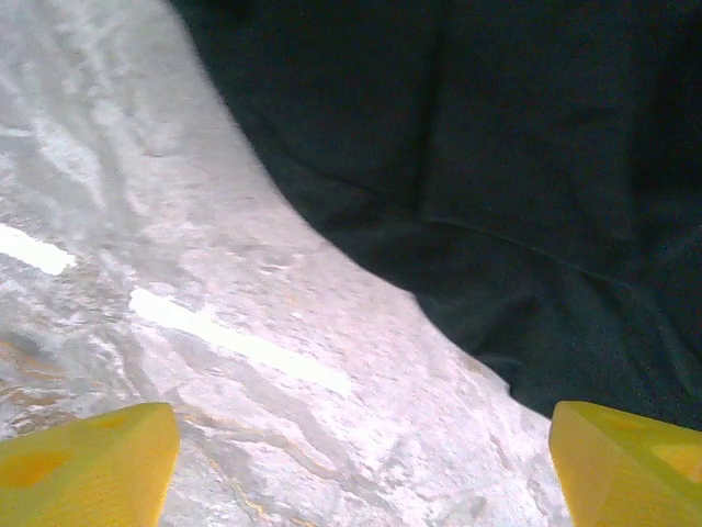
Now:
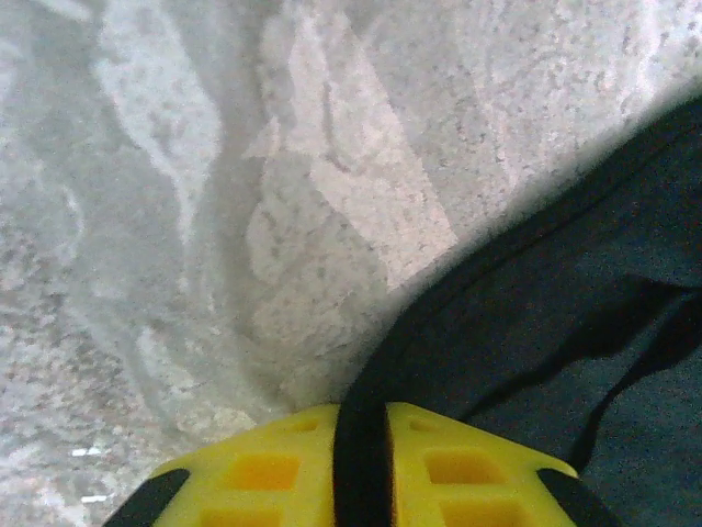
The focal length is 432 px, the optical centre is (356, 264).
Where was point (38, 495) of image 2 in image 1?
[89, 337]
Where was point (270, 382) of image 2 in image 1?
[172, 265]
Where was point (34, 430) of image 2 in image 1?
[75, 305]
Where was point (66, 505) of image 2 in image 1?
[103, 342]
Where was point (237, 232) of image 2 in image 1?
[121, 197]
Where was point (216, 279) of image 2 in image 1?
[122, 220]
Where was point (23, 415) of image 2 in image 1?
[68, 298]
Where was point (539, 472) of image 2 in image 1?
on the gripper
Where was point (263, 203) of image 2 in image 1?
[127, 181]
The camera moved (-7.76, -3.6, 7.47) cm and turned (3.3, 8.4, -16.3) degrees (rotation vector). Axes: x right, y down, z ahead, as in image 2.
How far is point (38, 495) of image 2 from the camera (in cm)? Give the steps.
In image 1: (89, 337)
Lens distortion: small
With the camera's turn undone = (89, 337) rotated by (-3.3, -8.4, 16.3) degrees = (-25, 275)
Disparity in y = 275 - 495 = -220 px
Pixels from centre = 275 - 264 = 11 px
Depth = (focal length * move down - pixels from centre * move ahead) / disparity = (432 * (-3.6) - 11 * 7.47) / (-220) = (-1555.2 - 82.17) / (-220) = -1637.37 / (-220) = 7.4 cm
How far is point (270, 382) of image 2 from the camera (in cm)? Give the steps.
In image 1: (172, 265)
Lens distortion: small
With the camera's turn undone = (172, 265) rotated by (-3.3, -8.4, 16.3) degrees = (97, 226)
Disparity in x = 97 - 270 = -173 px
Pixels from centre = 97 - 356 = -259 px
Depth = (focal length * move right - pixels from centre * move ahead) / disparity = (432 * (-7.76) - (-259) * 7.47) / (-173) = (-3352.32 - (-1934.73)) / (-173) = -1417.59 / (-173) = 8.2 cm
